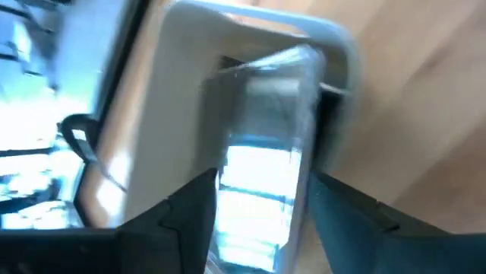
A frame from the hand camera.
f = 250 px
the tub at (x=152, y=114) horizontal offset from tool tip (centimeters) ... left 8.5
